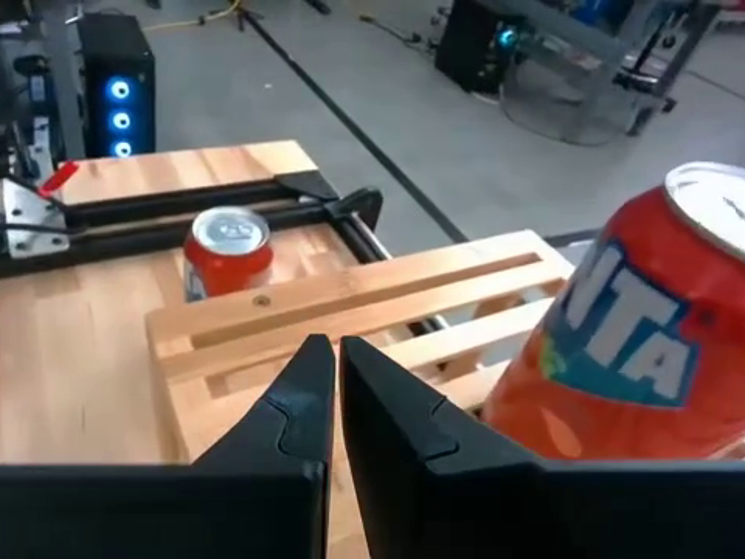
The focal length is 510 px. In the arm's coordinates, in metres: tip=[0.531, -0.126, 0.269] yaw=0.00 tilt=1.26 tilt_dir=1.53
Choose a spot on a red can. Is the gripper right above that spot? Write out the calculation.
Red can: pixel (227, 253)
Spot straight below the gripper: below the image
Gap right in the image: about -0.045 m
Gap up in the image: about 0.209 m
Image right, in the arm's axes = (cos(yaw), sin(yaw)) = (cos(0.00), sin(0.00)) = (1.000, 0.000)
Image up, in the arm's axes = (-sin(yaw), cos(yaw)) = (0.000, 1.000)
Move = gap right * image right + gap up * image up = -0.045 * (1.000, 0.000) + 0.209 * (0.000, 1.000) = (-0.045, 0.209) m
Target = tip + move = (0.531, -0.126) + (-0.045, 0.209) = (0.486, 0.083) m
Length of the move = sqrt((-0.045)^2 + 0.209^2) = 0.214 m
Lined up (within 0.02 m)? 0.214 >= 0.02, so no
